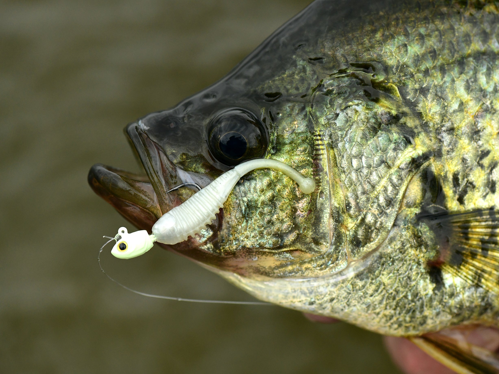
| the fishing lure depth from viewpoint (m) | 0.18 |
